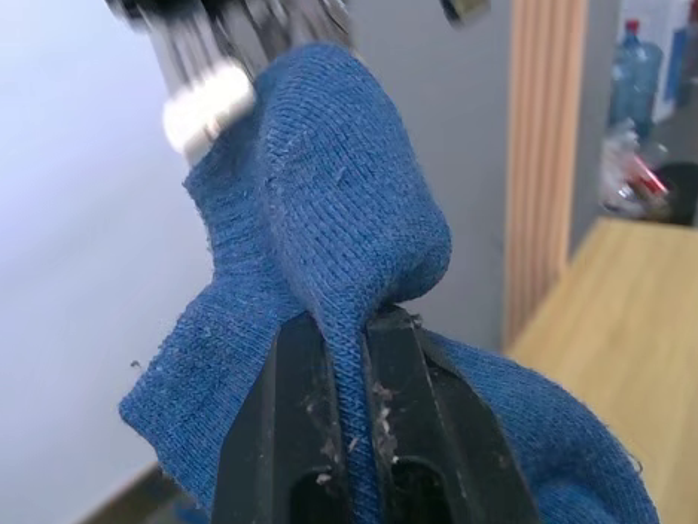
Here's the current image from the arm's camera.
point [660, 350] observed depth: 34 cm
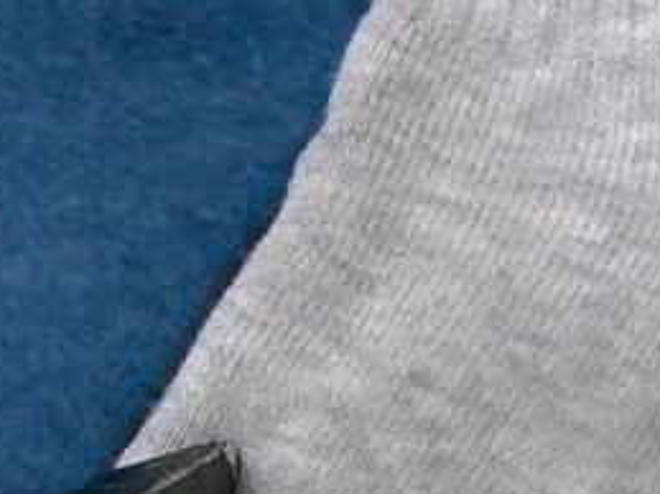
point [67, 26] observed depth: 12 cm
